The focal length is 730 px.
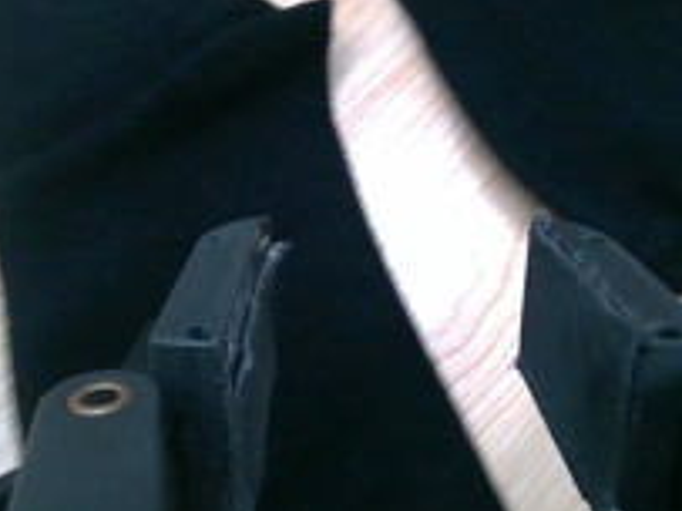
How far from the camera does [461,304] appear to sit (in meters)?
0.162

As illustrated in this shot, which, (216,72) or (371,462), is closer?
(371,462)

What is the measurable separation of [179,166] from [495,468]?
97mm

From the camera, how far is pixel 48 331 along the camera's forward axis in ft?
0.498

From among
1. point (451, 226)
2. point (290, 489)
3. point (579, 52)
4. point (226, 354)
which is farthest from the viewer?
point (579, 52)

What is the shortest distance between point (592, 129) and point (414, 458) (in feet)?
0.305

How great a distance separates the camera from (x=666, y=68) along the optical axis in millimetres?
191

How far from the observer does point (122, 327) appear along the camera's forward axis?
0.150 metres

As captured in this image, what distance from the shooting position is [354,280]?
0.526 feet

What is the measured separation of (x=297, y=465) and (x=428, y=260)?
55mm

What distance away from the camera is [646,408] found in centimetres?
7.3

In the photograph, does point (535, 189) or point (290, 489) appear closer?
point (290, 489)

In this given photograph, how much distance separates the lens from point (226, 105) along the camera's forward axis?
181 millimetres

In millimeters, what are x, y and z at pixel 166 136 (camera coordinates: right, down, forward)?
(-43, -29, 176)

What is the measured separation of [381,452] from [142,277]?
2.45 inches

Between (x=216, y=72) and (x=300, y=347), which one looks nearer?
(x=300, y=347)

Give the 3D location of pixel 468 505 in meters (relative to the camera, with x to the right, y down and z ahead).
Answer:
(0.024, 0.048, 0.141)

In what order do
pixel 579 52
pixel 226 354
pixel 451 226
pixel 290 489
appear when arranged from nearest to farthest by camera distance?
pixel 226 354 → pixel 290 489 → pixel 451 226 → pixel 579 52

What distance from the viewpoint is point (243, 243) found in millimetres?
94

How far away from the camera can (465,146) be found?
7.13 inches

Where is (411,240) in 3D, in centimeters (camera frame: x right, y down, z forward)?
(1.6, -0.4, 16.8)

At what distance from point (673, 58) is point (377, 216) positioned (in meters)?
0.093
